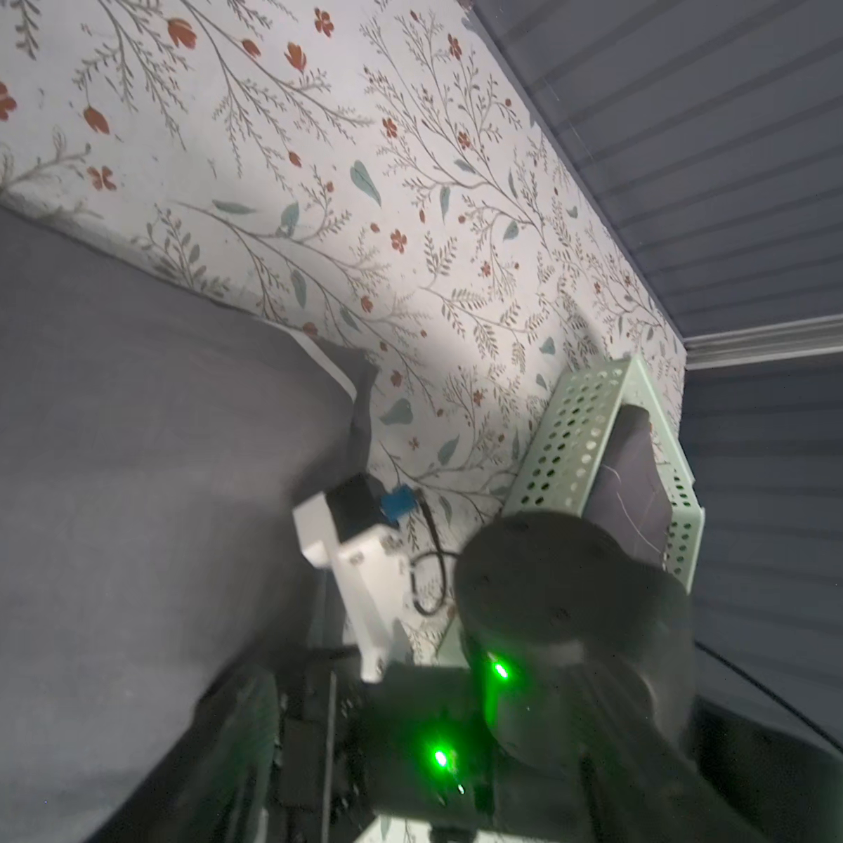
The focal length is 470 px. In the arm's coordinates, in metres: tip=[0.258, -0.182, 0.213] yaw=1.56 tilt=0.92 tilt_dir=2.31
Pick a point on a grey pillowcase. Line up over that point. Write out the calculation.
Grey pillowcase: at (64, 554)
Going straight down, the gripper lands at: (412, 687)
Offset right in the picture ≈ -0.032 m
Offset up in the picture ≈ 0.007 m
Picture right, in the arm's axes = (cos(yaw), sin(yaw)) = (cos(1.56), sin(1.56)) = (0.011, 1.000)
Picture up, in the arm's axes = (-sin(yaw), cos(yaw)) = (-1.000, 0.011)
Move = offset right · picture right + offset up · picture up = -0.032 · (0.011, 1.000) + 0.007 · (-1.000, 0.011) = (-0.007, -0.032) m
Target = tip + move = (0.258, -0.182) + (-0.007, -0.032) = (0.251, -0.214) m
Distance to move = √((-0.007)² + (-0.032)²) = 0.033 m
Already lined up (within 0.02 m)? 0.033 ≥ 0.02, so no
